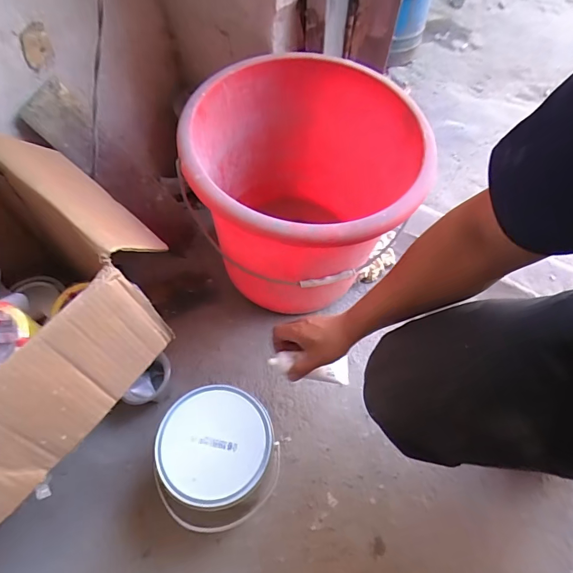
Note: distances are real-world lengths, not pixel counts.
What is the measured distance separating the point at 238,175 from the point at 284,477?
553 mm

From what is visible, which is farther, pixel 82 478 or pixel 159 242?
pixel 82 478

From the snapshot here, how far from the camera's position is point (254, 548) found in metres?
0.616

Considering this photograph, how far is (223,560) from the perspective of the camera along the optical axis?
1.980 feet

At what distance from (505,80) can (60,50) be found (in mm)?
1671

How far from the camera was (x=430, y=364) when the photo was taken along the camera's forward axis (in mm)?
443

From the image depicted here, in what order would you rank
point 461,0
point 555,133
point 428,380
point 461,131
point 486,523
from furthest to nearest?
point 461,0, point 461,131, point 486,523, point 428,380, point 555,133

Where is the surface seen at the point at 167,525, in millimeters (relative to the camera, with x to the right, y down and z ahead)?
(-182, 366, 621)

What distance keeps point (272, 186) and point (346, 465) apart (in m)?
0.555

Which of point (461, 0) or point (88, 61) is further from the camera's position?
point (461, 0)

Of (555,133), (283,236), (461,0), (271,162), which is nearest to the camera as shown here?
(555,133)

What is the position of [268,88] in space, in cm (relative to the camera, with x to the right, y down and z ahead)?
(-3.0, -33.1, 68.0)

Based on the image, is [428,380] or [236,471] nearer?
[428,380]

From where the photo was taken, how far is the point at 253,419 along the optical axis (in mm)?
556

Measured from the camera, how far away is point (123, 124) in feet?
2.593

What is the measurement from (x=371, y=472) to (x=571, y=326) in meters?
0.412

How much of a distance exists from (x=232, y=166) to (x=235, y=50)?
23.2 cm

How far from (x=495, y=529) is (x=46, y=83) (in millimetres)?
973

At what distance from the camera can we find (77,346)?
444 mm

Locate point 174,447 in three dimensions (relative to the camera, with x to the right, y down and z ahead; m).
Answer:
(-0.148, 0.212, 0.535)

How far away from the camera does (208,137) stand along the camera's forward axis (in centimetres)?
65.2

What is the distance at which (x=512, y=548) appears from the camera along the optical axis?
0.620m

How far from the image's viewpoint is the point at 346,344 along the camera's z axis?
0.567 metres
